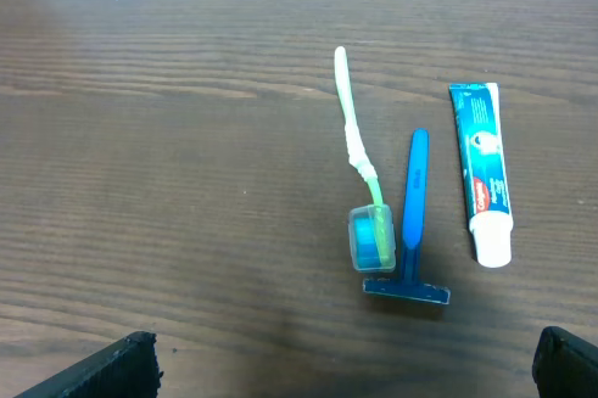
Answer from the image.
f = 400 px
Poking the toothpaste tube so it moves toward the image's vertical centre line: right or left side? right
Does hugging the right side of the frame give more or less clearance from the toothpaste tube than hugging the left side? less
